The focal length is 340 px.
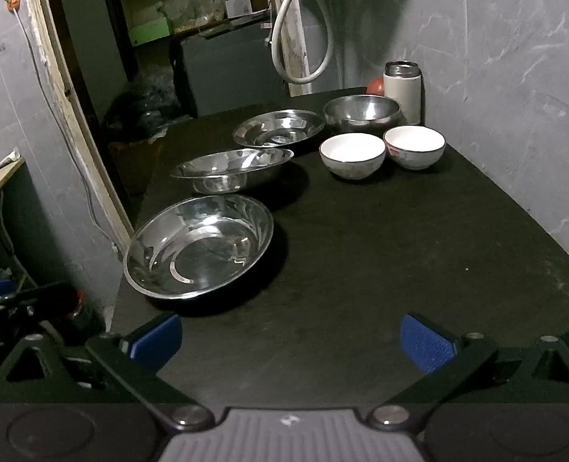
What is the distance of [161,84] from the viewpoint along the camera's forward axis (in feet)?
5.774

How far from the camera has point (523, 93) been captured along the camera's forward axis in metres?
0.298

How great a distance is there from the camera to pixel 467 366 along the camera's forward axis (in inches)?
2.76

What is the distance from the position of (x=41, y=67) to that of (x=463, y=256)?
44.59 inches

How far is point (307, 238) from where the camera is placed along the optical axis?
1.205 ft

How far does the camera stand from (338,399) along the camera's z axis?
0.223 m

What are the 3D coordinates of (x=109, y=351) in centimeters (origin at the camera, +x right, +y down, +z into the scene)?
(-4.6, 3.1, 7.8)

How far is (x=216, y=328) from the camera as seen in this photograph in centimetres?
29.3

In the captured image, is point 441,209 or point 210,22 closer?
point 441,209

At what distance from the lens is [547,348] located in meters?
0.069

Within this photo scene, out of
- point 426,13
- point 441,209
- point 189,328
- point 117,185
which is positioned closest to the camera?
point 189,328

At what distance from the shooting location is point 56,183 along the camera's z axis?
976mm

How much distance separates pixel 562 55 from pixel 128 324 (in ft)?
1.668

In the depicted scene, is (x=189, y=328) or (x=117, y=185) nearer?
(x=189, y=328)

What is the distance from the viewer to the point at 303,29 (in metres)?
0.861

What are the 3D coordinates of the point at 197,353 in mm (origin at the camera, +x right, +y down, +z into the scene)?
(-74, 104, 274)

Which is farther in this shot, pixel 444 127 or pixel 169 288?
pixel 444 127

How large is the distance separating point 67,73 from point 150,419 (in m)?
1.146

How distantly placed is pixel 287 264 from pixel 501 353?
10.71 inches

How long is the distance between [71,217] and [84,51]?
104.7cm

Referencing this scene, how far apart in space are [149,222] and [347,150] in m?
0.275

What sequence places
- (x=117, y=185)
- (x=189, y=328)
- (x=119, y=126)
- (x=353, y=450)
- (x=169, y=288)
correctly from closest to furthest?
1. (x=353, y=450)
2. (x=189, y=328)
3. (x=169, y=288)
4. (x=117, y=185)
5. (x=119, y=126)

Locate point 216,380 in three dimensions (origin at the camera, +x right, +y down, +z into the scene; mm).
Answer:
(-55, 118, 251)
